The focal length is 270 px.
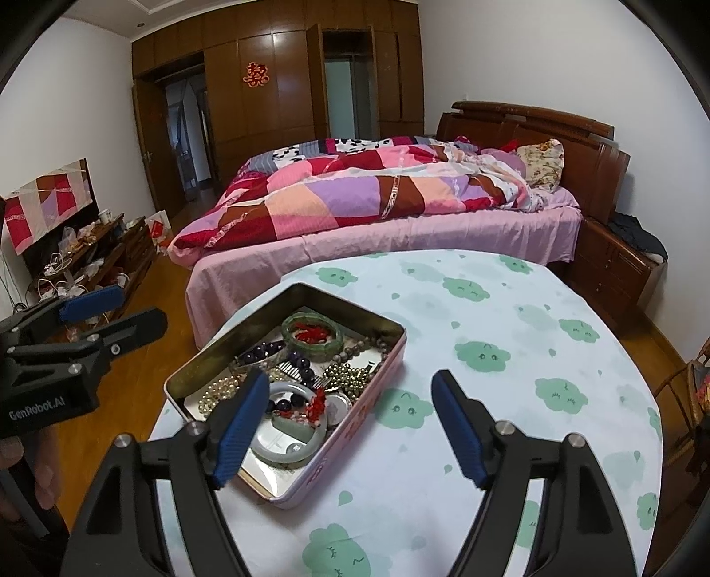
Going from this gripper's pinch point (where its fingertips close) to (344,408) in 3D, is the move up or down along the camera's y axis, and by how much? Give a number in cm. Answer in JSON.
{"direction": "down", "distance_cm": 5.5}

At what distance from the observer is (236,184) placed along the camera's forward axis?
125.9cm

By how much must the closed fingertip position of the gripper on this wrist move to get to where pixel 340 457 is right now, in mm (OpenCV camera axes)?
(-6, 92, 71)

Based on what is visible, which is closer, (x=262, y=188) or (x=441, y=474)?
(x=441, y=474)

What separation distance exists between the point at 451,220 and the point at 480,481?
1.018 m

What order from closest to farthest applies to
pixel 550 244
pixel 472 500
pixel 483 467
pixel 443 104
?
pixel 483 467, pixel 472 500, pixel 550 244, pixel 443 104

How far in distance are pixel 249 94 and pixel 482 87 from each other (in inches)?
95.64

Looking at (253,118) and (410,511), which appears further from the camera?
(253,118)

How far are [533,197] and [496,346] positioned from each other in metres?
1.184

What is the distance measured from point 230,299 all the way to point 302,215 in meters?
0.364

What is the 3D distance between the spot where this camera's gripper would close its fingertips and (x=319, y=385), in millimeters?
130

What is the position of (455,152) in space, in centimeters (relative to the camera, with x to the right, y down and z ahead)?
(67.7, -93.2, 139.9)

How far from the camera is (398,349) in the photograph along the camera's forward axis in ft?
0.785

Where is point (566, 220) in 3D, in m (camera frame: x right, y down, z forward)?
(1.136, -0.424, 1.010)

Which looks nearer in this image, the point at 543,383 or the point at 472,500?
the point at 472,500

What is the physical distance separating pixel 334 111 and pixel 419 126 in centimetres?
122.6

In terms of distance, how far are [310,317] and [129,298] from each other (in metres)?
1.837

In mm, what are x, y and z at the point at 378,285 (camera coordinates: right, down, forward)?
(45, -24, 378)

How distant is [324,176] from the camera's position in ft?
3.287

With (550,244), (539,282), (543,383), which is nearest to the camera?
(543,383)

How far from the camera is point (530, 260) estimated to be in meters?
1.061

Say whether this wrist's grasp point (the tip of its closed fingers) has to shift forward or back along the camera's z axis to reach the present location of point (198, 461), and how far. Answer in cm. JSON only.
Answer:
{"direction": "back", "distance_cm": 7.0}

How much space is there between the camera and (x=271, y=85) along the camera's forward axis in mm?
2224

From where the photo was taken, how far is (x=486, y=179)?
1.081 meters

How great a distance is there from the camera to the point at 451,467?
0.182 metres

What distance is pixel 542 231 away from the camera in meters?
1.002

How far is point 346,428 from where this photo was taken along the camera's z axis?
19.3cm
